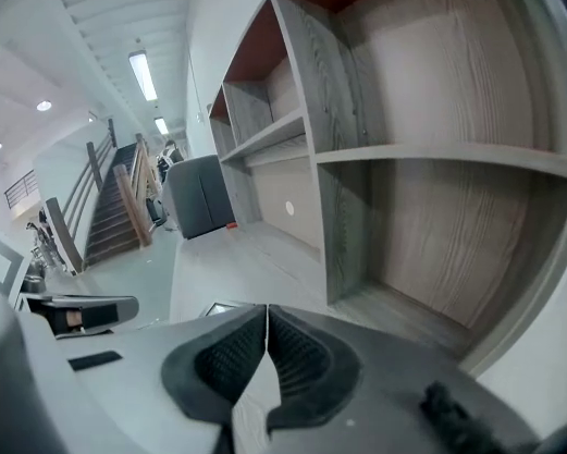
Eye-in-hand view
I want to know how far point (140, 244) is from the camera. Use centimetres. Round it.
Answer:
203 cm
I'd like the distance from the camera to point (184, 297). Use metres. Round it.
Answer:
0.38 m
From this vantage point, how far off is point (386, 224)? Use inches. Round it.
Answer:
11 in
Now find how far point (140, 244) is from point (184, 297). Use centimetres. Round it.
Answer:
257 cm
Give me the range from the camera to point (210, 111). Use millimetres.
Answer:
551 mm
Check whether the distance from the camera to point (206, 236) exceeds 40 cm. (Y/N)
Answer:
Y
